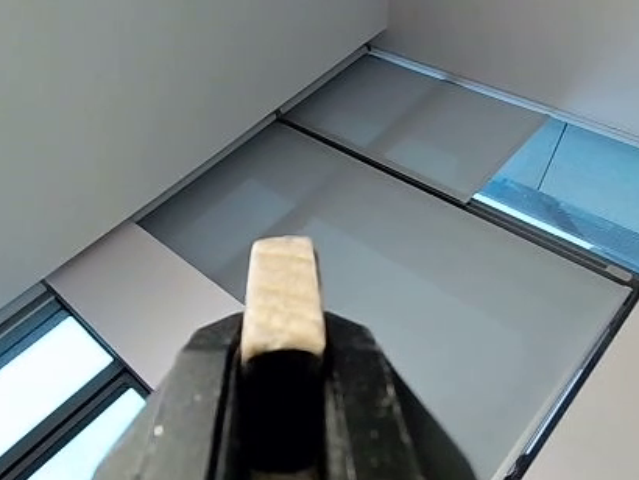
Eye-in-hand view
Distance from camera to the thin wooden bar at (x=282, y=293): does it exceed 10 cm? (Y/N)
Answer:
N
Tell me the distance from the viewpoint to the spot at (x=206, y=351). Measure in cm.
Answer:
7.3
Along the viewing direction, how far away is the spot at (x=270, y=256) (cm)?
Answer:
9.3
So how far away from us is the spot at (x=261, y=301) in this picture (cm)?
Answer:
7.9
